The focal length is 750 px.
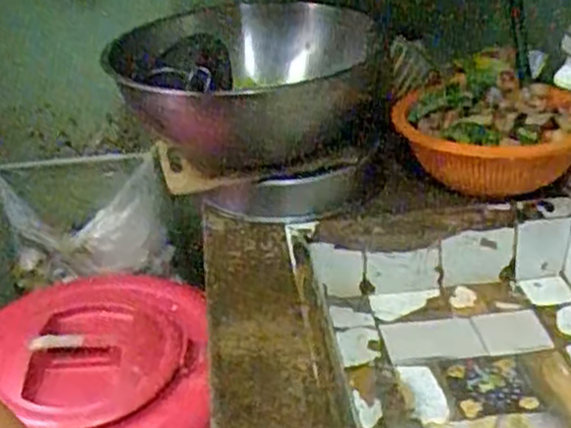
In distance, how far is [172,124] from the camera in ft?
3.456

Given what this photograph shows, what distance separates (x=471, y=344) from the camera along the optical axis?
100.7 cm

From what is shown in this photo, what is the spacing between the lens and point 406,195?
113.3 cm

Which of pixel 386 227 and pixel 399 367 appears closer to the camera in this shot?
pixel 399 367

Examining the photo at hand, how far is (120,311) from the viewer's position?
1162 millimetres

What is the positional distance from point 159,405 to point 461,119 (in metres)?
0.601

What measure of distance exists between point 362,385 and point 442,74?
598 millimetres

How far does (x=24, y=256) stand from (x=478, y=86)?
2.788 ft

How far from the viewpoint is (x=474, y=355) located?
99.3 centimetres

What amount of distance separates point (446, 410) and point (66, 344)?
0.543m

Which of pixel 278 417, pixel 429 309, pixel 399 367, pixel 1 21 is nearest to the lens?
pixel 278 417

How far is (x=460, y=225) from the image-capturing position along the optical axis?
3.658ft

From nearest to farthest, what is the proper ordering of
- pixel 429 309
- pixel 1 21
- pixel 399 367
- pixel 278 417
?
pixel 278 417
pixel 399 367
pixel 429 309
pixel 1 21

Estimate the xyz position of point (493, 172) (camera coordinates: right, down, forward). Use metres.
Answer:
(0.292, -0.058, 1.060)

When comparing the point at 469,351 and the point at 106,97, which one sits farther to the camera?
the point at 106,97

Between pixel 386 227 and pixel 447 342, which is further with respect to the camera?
pixel 386 227

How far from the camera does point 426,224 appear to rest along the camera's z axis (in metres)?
1.128

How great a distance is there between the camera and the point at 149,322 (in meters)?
1.138

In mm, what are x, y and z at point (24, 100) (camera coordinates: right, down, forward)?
(-460, -199, 1311)

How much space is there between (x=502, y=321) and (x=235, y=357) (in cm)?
40.9

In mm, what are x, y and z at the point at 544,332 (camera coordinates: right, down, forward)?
(346, 157, 1015)

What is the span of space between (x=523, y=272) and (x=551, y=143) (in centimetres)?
19.0

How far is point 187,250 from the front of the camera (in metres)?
1.363
